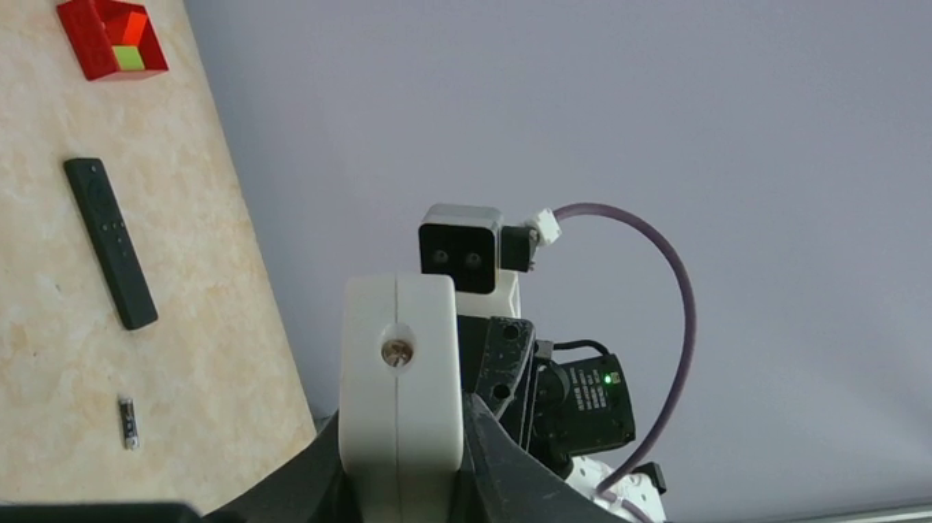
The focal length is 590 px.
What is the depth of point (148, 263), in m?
0.57
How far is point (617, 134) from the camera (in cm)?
75.7
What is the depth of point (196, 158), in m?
0.70
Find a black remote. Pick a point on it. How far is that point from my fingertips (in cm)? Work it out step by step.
Where the fingertips would meet: at (415, 405), depth ≈ 14.9 cm
Black remote: at (84, 170), depth ≈ 49.3 cm
Forward = object depth − fingertip depth = 49.3 − 14.9 = 34.4 cm
Right of the fingertips ≈ -27.8 cm
Down from the fingertips ≈ -15.2 cm
Straight-line distance = √(forward² + right² + down²) = √(34.4² + (-27.8)² + (-15.2)²) = 46.8 cm
